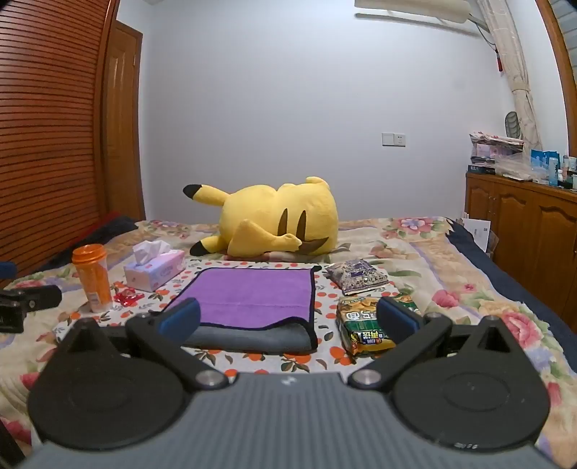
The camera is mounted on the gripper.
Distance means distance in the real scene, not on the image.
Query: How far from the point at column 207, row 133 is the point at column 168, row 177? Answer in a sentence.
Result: It's about 0.48 m.
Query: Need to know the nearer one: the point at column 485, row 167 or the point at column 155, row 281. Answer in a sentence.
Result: The point at column 155, row 281 is closer.
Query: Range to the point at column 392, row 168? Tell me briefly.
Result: Roughly 1.71 m from the viewpoint.
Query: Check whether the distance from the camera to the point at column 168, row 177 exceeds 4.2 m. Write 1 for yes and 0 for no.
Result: 0
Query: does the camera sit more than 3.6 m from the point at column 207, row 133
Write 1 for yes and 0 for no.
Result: 0
